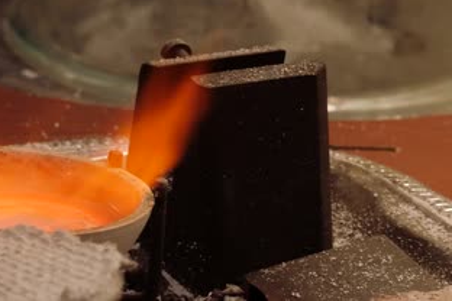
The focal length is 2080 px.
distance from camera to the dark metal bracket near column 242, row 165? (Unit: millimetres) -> 638 millimetres
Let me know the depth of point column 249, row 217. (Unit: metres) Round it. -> 0.64 metres
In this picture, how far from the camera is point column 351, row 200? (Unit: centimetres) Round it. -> 72 centimetres
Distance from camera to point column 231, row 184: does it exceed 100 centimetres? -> no
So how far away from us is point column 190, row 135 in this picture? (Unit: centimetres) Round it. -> 64 centimetres
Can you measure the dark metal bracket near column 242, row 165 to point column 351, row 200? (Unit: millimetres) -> 92 millimetres
